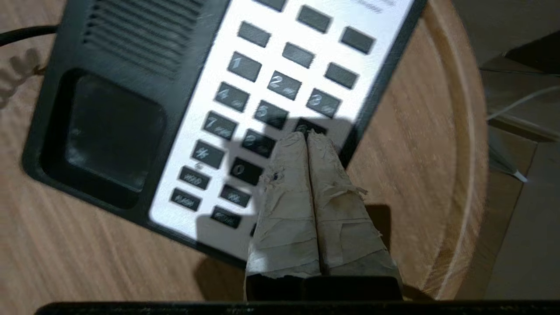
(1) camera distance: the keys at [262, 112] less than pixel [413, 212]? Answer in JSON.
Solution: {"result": true}
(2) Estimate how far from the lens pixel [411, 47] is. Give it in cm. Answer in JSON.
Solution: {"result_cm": 17.5}
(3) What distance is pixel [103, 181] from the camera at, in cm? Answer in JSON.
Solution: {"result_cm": 14.8}
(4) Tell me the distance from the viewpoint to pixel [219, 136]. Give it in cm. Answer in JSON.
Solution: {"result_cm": 13.7}
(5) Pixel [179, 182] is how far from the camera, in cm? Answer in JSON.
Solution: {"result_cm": 14.2}
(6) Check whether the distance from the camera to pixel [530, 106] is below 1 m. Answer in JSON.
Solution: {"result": true}
